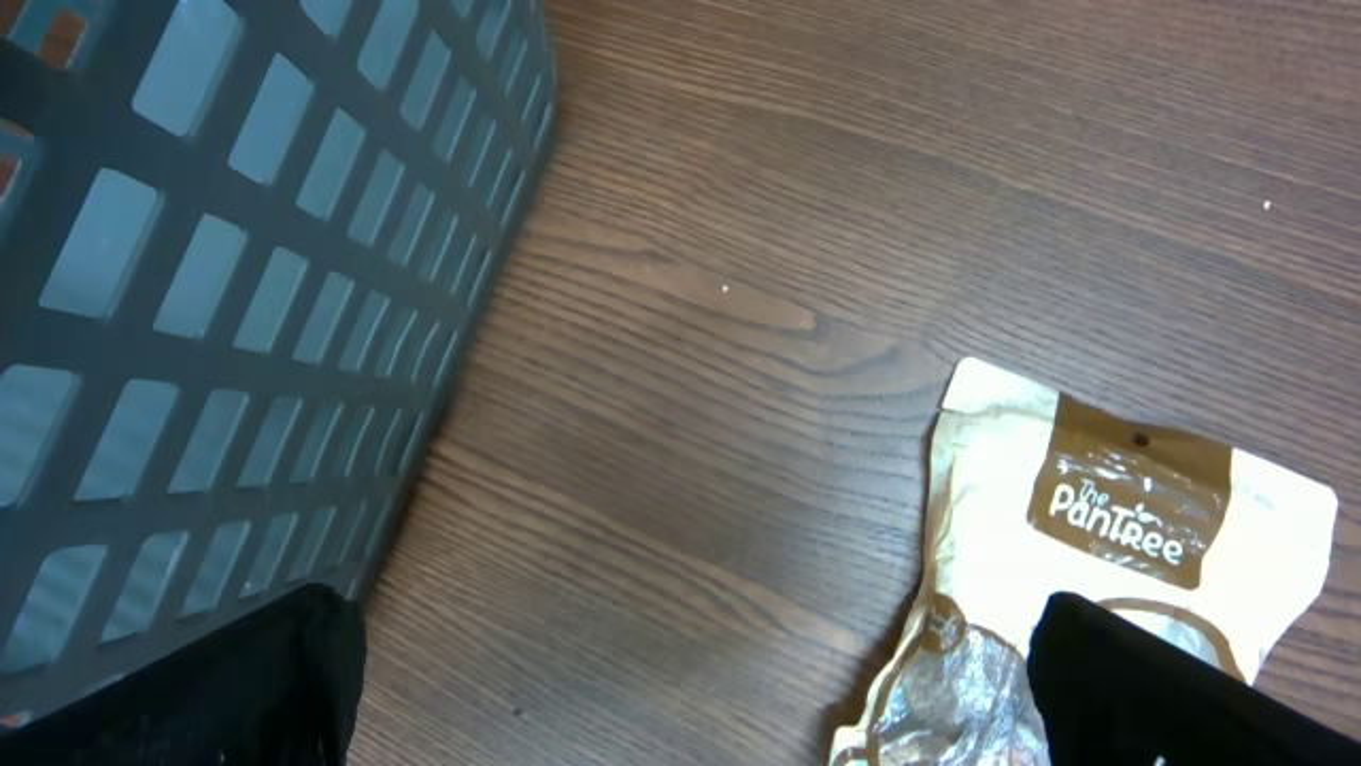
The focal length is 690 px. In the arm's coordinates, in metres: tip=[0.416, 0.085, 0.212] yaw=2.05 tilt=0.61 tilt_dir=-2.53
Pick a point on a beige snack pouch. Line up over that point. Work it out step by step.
Beige snack pouch: at (1098, 507)
Going straight down, the gripper lands at: (725, 531)
Error right in the picture ≈ 0.150 m
Error up in the picture ≈ 0.012 m
Picture right, in the arm's axes = (cos(yaw), sin(yaw)) = (cos(2.05), sin(2.05)) = (-0.461, 0.887)
Picture up, in the arm's axes = (-sin(yaw), cos(yaw)) = (-0.887, -0.461)
Move = error right × picture right + error up × picture up = 0.150 × (-0.461, 0.887) + 0.012 × (-0.887, -0.461) = (-0.080, 0.128) m
New position = tip + move = (0.416, 0.085) + (-0.080, 0.128) = (0.336, 0.213) m
Distance to move = √((-0.080)² + 0.128²) = 0.151 m
Lined up before the move (within 0.02 m)? 0.151 ≥ 0.02, so no
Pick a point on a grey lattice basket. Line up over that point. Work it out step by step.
Grey lattice basket: at (277, 152)
Going straight down, the gripper lands at: (725, 531)
Error right in the picture ≈ -0.093 m
Error up in the picture ≈ 0.092 m
Picture right, in the arm's axes = (cos(yaw), sin(yaw)) = (cos(2.05), sin(2.05)) = (-0.461, 0.887)
Picture up, in the arm's axes = (-sin(yaw), cos(yaw)) = (-0.887, -0.461)
Move = error right × picture right + error up × picture up = -0.093 × (-0.461, 0.887) + 0.092 × (-0.887, -0.461) = (-0.039, -0.125) m
New position = tip + move = (0.416, 0.085) + (-0.039, -0.125) = (0.377, -0.040) m
Distance to move = √((-0.039)² + (-0.125)²) = 0.131 m
Lined up before the move (within 0.02 m)? 0.131 ≥ 0.02, so no
